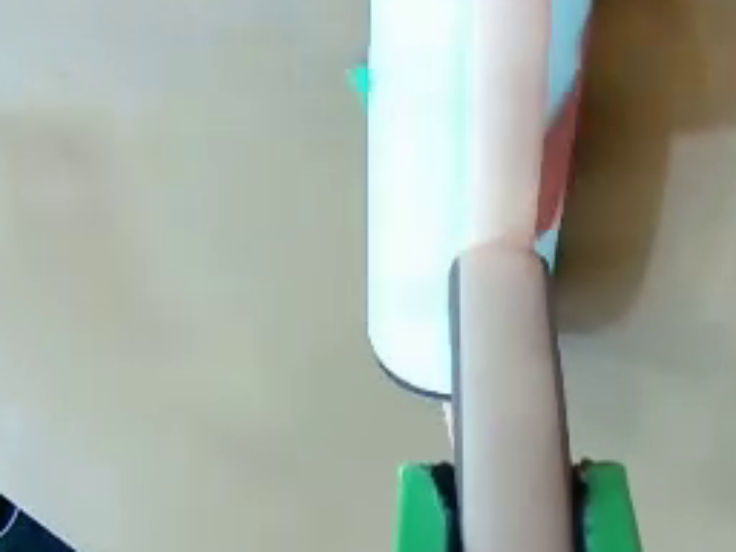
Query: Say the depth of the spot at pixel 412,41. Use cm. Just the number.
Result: 17.8
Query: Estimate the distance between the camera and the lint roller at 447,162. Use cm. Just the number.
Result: 18.7
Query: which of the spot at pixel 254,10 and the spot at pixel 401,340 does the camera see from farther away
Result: spot at pixel 254,10
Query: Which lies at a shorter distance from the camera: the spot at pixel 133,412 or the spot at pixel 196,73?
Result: spot at pixel 196,73
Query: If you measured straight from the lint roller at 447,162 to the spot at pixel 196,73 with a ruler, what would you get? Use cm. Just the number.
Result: 13.2
